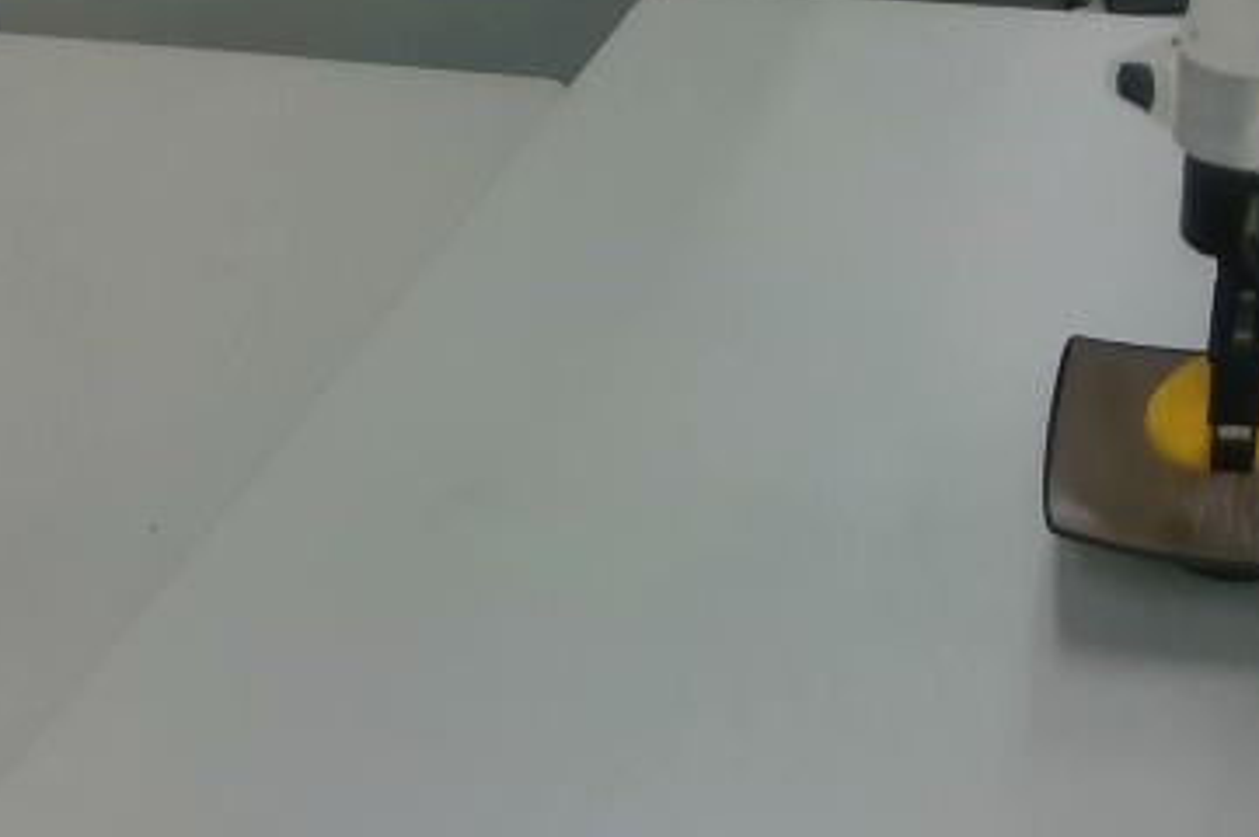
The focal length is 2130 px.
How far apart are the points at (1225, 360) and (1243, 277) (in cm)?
4.3
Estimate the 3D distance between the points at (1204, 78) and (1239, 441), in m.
0.202
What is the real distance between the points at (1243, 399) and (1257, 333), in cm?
4.9
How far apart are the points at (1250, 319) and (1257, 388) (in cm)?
3.6
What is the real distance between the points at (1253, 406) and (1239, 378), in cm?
2.0
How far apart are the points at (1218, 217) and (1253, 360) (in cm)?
7.3
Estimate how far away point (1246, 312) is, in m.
1.062
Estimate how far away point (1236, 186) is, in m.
1.037
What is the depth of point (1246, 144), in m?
1.015
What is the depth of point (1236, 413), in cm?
108.6
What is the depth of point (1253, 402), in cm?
107.6
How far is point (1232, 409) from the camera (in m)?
1.086
